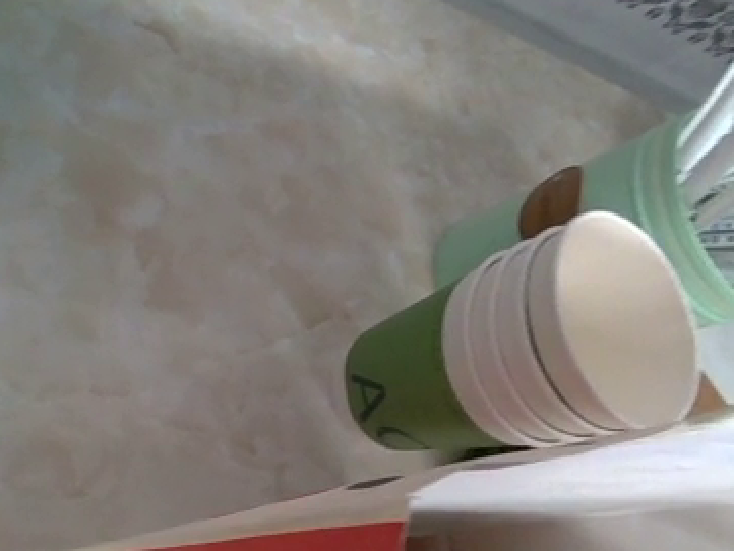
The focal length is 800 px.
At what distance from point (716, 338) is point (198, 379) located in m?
0.413

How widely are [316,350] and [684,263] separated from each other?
7.04 inches

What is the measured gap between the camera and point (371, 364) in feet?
1.284

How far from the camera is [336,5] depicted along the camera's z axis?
0.512 m

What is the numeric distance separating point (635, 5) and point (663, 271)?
1.301ft

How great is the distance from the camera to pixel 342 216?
18.11 inches

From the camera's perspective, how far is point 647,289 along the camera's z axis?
1.151ft

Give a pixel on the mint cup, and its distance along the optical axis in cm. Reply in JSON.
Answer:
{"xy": [621, 186], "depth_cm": 40.3}

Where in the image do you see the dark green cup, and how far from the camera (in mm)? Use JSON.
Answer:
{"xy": [407, 391], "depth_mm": 365}

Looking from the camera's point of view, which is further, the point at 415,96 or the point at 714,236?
the point at 415,96

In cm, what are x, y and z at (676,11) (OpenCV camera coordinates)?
(24.6, -21.2, 68.6)

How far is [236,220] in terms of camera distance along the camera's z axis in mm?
412

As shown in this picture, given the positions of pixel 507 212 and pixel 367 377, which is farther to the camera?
pixel 507 212

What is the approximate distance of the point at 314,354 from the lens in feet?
1.373

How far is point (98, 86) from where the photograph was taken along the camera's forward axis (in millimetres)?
384

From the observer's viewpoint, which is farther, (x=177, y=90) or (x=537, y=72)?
(x=537, y=72)

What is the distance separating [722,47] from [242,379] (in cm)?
56.4

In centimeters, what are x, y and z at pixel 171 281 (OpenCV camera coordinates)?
(-9.4, 0.3, 37.7)

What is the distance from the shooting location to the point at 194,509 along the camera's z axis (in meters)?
0.350
